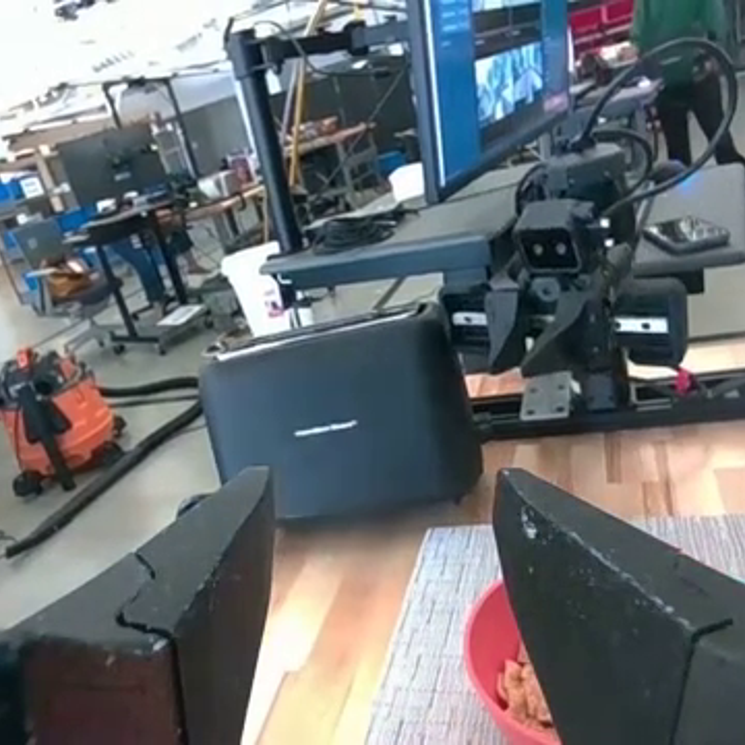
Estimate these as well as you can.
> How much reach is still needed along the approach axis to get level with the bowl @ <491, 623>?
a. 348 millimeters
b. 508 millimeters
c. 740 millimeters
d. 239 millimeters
d. 239 millimeters
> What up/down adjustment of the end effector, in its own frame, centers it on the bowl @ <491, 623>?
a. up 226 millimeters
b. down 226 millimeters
b. down 226 millimeters
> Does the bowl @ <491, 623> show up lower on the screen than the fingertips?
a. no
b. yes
b. yes
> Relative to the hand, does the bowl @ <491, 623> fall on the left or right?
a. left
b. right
b. right
